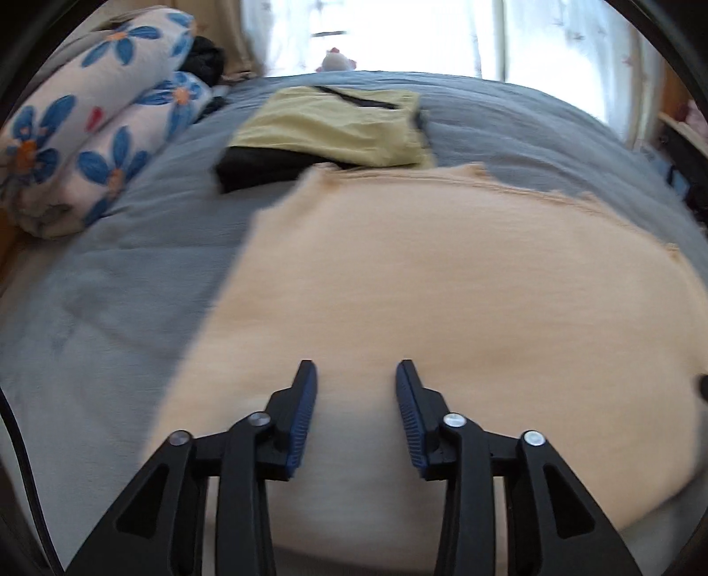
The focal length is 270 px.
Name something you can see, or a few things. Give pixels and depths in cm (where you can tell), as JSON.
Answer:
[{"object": "grey bed", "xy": [110, 283]}, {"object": "large cream fleece garment", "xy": [442, 283], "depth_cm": 14.5}]

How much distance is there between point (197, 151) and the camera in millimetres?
407

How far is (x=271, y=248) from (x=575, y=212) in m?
0.263

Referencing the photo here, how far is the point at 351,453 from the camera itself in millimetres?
98

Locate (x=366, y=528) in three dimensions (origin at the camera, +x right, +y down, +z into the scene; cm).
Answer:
(0.5, 8.8, 7.9)

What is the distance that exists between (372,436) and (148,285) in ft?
0.792

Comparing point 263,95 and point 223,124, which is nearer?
point 223,124

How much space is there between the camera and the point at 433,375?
0.380ft

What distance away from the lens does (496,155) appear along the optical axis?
11.73 inches

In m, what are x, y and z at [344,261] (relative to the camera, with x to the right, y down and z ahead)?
(-0.005, -0.024, 0.163)

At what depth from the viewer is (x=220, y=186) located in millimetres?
291

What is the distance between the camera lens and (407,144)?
0.251 m

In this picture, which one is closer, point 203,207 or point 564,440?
point 564,440

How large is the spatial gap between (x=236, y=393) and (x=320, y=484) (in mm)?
56

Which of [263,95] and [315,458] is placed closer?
[315,458]

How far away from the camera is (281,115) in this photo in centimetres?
32.2

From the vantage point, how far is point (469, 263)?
15.2cm

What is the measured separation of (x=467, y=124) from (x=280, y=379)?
47.6cm
